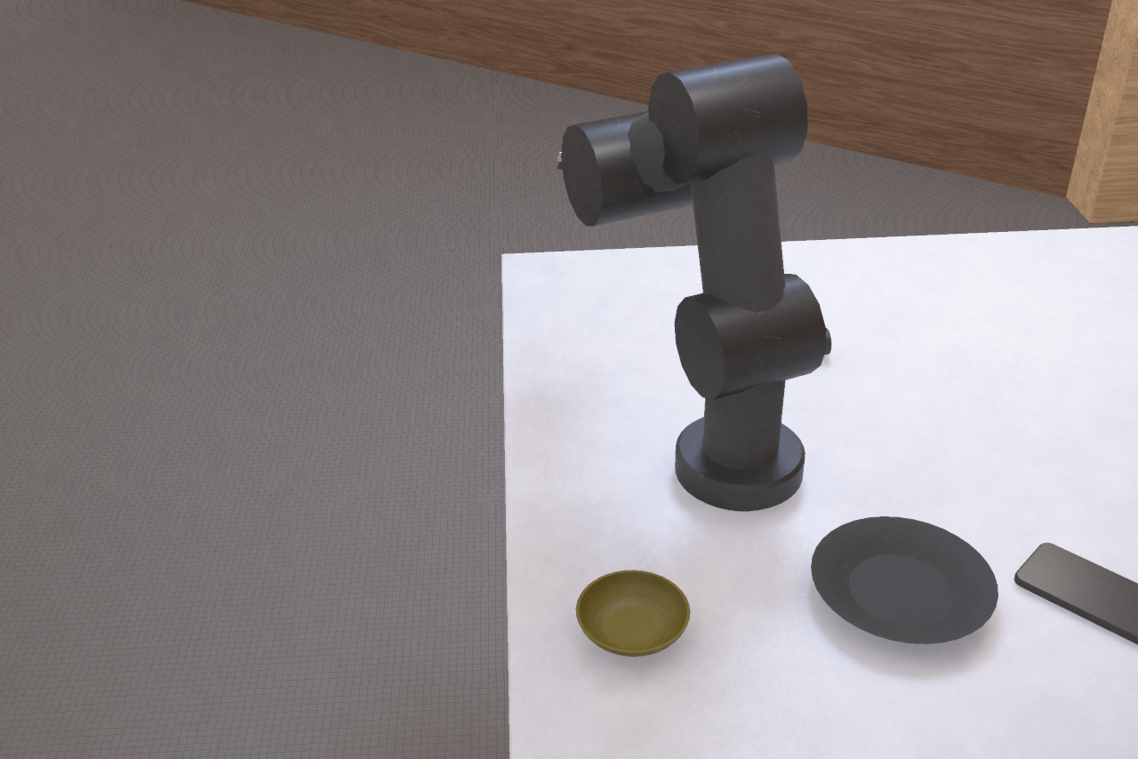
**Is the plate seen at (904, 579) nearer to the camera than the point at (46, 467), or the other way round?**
the plate seen at (904, 579)

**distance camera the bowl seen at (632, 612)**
1.10 m

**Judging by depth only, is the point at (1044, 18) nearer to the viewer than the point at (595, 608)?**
no

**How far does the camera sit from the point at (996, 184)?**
3.37 m

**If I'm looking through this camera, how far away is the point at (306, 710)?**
1.86 m

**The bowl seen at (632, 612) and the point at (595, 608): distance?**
0.04 m

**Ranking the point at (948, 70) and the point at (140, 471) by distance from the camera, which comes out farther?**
the point at (948, 70)

